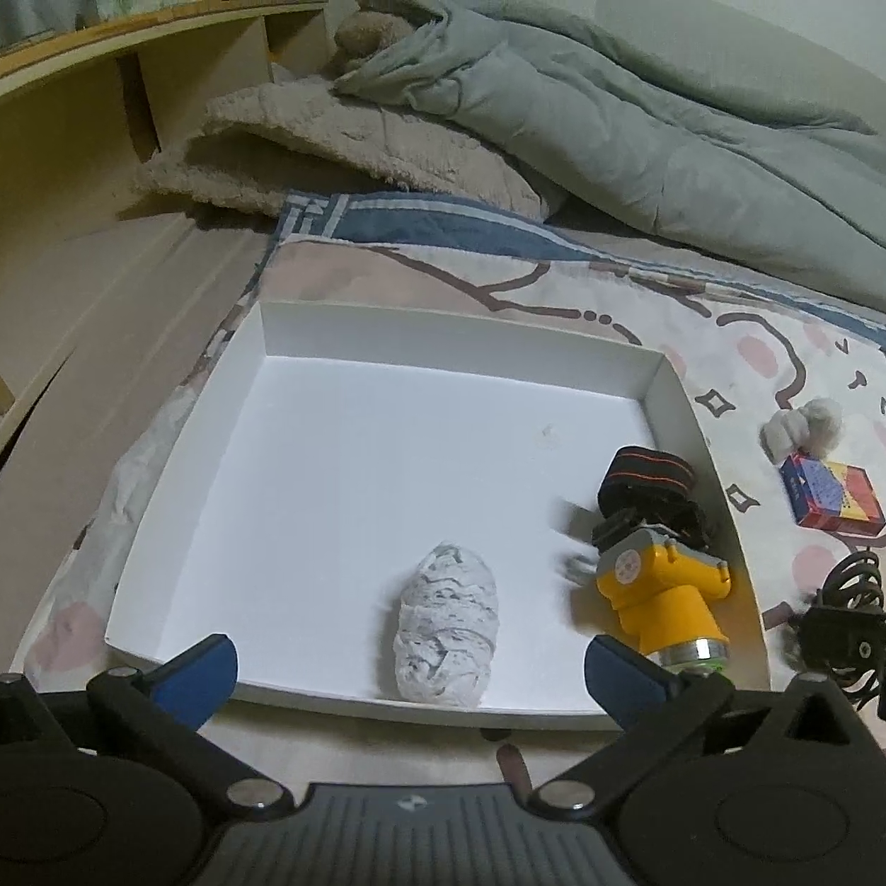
* **farther from viewpoint the yellow headlamp vs the colourful card box at (833, 492):** the colourful card box
* **the rolled white cloth compared to the white box at (462, 333), nearer:** the rolled white cloth
* **the rolled white cloth grasp width:** 4.8 centimeters
